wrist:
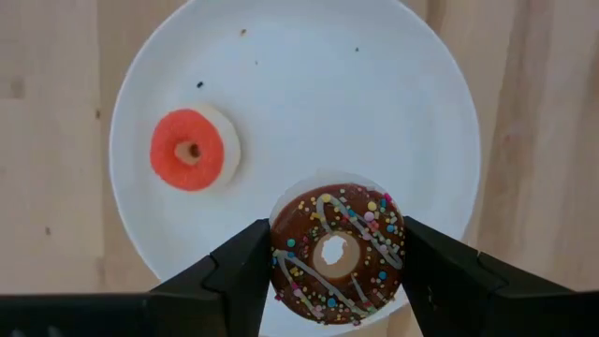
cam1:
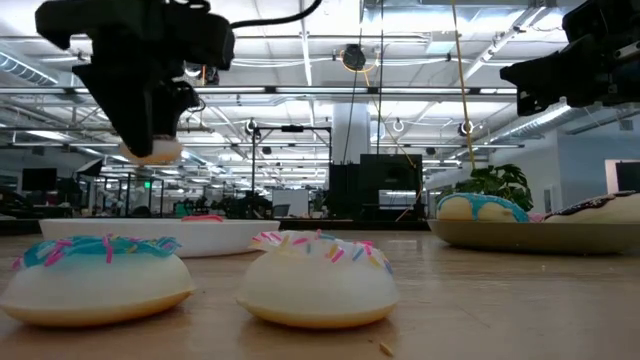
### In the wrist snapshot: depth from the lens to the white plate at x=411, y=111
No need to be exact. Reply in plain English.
16 cm.

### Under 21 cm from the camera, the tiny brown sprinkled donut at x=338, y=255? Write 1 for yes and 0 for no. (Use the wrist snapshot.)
1

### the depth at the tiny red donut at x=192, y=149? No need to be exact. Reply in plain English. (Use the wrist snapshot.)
It's roughly 17 cm from the lens.

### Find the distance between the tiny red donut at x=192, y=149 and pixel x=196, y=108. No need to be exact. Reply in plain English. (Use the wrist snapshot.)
Estimated: 2 cm.

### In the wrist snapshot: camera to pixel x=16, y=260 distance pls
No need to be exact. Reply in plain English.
Estimated at 20 cm.

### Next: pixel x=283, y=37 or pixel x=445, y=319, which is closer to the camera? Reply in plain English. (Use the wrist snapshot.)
Pixel x=445, y=319, I think.

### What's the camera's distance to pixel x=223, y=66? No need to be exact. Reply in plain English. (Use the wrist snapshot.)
17 cm, roughly.

